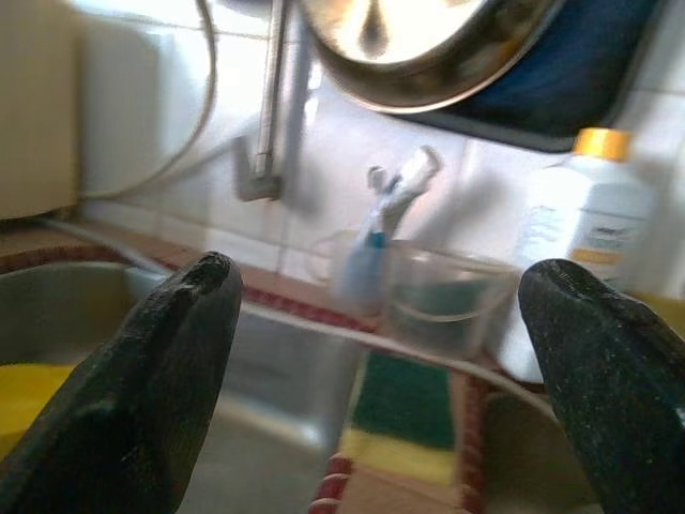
What is the depth value of the surface at x=180, y=451? Report lengths in centimetres. Roughly is fine. Reply in plain English. Answer: About 7 centimeters.
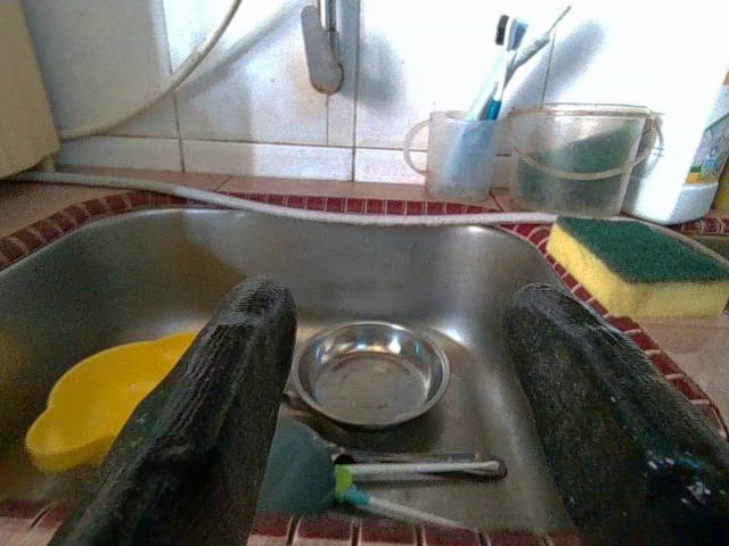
What is the depth value of the surface at x=419, y=189? Report lengths in centimetres. Roughly is fine. Reply in plain English. Answer: About 48 centimeters.
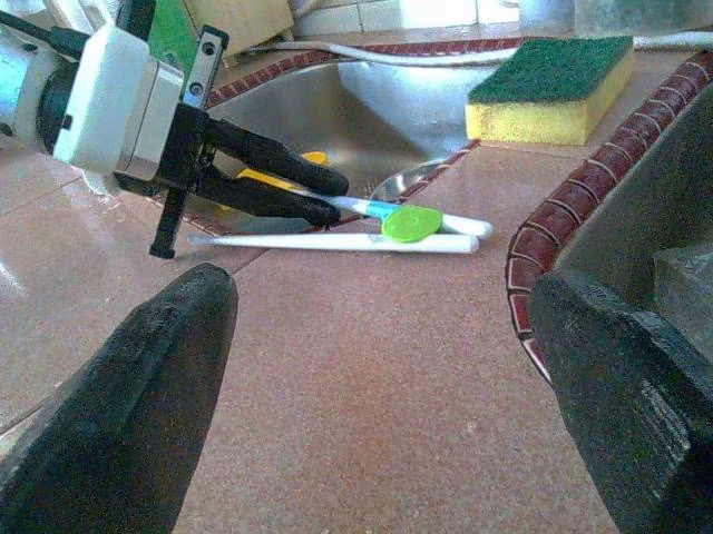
What is the depth value of the surface at x=401, y=379? Report lengths in centimetres. Roughly is fine. Reply in plain English. Answer: About 14 centimeters.
